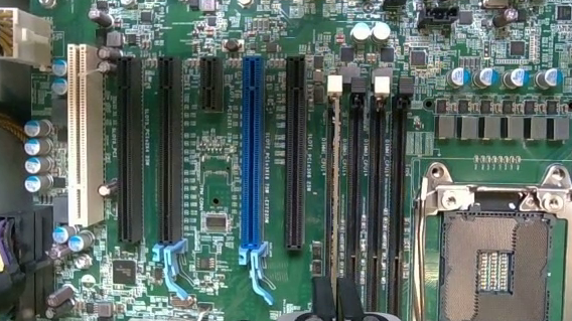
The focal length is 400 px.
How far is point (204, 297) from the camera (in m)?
0.200
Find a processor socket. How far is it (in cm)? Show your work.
Location: (497, 266)
Opposite edges: (442, 269), (546, 274)
Size in pixels = √((546 − 442)² + (274 − 269)²) = 104 px
Real size ≈ 4.9 cm
Depth = focal length × real size ÷ size in pixels = 400 × 4.9 ÷ 104 = 18.8 cm
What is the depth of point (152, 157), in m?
0.199
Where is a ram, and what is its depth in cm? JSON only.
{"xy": [334, 196], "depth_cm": 19.2}
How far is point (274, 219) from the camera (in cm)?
19.7
